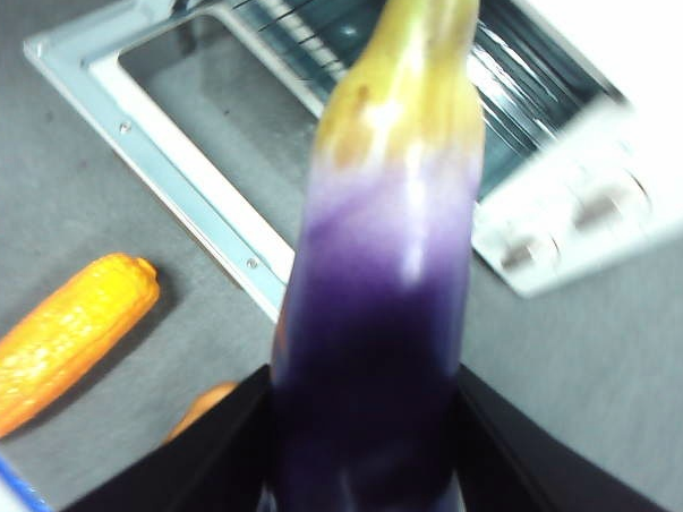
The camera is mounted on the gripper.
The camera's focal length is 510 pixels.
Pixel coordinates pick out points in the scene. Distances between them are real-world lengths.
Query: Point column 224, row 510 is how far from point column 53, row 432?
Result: approx 268 millimetres
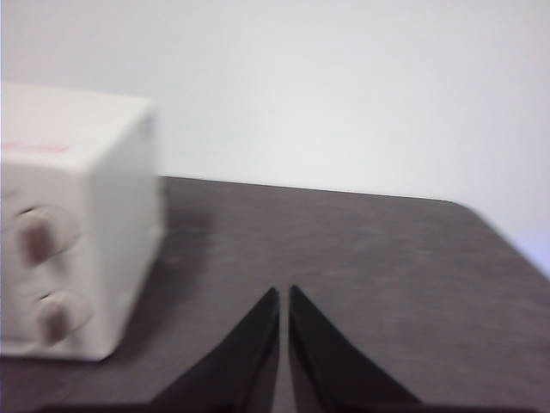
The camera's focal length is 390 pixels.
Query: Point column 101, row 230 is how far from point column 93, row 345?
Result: approx 107 millimetres
